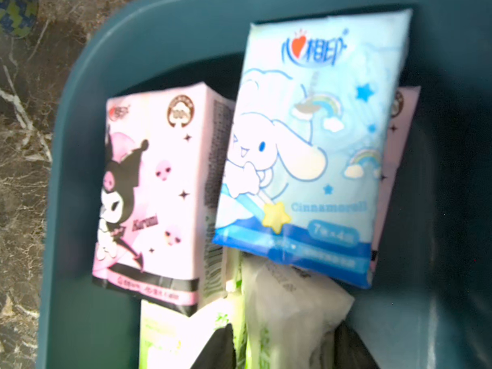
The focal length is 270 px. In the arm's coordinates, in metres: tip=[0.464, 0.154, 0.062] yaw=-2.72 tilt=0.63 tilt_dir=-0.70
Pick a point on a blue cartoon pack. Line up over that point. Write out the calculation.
Blue cartoon pack: at (311, 145)
Going straight down, the gripper lands at: (281, 337)
Gap right in the picture ≈ 0.014 m
Gap up in the picture ≈ 0.061 m
Picture right, in the arm's axes = (cos(yaw), sin(yaw)) = (cos(-2.72), sin(-2.72)) = (-0.912, -0.409)
Picture up, in the arm's axes = (-sin(yaw), cos(yaw)) = (0.409, -0.912)
Move = gap right × picture right + gap up × picture up = 0.014 × (-0.912, -0.409) + 0.061 × (0.409, -0.912) = (0.012, -0.061) m
New position = tip + move = (0.464, 0.154) + (0.012, -0.061) = (0.476, 0.093) m
Distance to move = √(0.012² + (-0.061)²) = 0.062 m
Lined up to begin with (within 0.02 m)? 0.062 ≥ 0.02, so no
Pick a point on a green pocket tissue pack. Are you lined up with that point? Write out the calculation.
Green pocket tissue pack: at (286, 324)
Going straight down, the gripper lands at: (281, 337)
Gap right in the picture ≈ 0.009 m
Gap up in the picture ≈ 0.013 m
Picture right, in the arm's axes = (cos(yaw), sin(yaw)) = (cos(-2.72), sin(-2.72)) = (-0.912, -0.409)
Picture up, in the arm's axes = (-sin(yaw), cos(yaw)) = (0.409, -0.912)
Move = gap right × picture right + gap up × picture up = 0.009 × (-0.912, -0.409) + 0.013 × (0.409, -0.912) = (-0.003, -0.016) m
New position = tip + move = (0.464, 0.154) + (-0.003, -0.016) = (0.461, 0.138) m
Distance to move = √((-0.003)² + (-0.016)²) = 0.016 m
Lined up (within 0.02 m)? 0.016 < 0.02, so yes
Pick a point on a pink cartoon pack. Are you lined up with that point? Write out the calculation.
Pink cartoon pack: at (152, 194)
Going straight down, the gripper lands at: (281, 337)
Gap right in the picture ≈ -0.044 m
Gap up in the picture ≈ 0.047 m
Picture right, in the arm's axes = (cos(yaw), sin(yaw)) = (cos(-2.72), sin(-2.72)) = (-0.912, -0.409)
Picture up, in the arm's axes = (-sin(yaw), cos(yaw)) = (0.409, -0.912)
Move = gap right × picture right + gap up × picture up = -0.044 × (-0.912, -0.409) + 0.047 × (0.409, -0.912) = (0.059, -0.025) m
New position = tip + move = (0.464, 0.154) + (0.059, -0.025) = (0.523, 0.129) m
Distance to move = √(0.059² + (-0.025)²) = 0.064 m
Lined up (within 0.02 m)? 0.064 ≥ 0.02, so no
